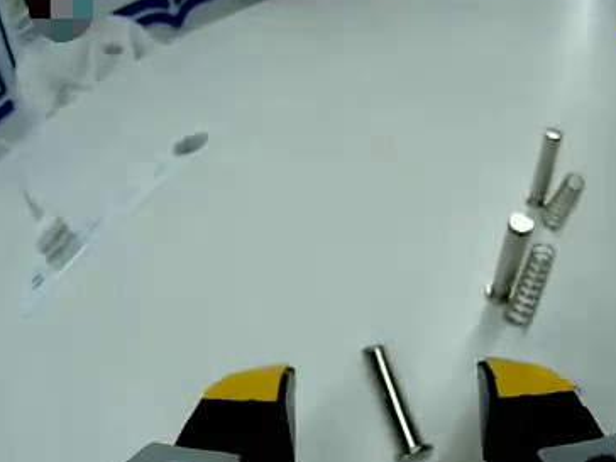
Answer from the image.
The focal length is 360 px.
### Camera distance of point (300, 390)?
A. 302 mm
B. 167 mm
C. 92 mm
B

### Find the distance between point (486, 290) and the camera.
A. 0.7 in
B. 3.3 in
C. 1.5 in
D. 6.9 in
D

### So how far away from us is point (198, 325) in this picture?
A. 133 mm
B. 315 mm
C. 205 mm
C

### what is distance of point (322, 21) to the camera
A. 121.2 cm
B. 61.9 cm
B

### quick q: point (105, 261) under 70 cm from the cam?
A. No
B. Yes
B

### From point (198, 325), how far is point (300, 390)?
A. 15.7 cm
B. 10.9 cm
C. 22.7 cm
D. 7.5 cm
D

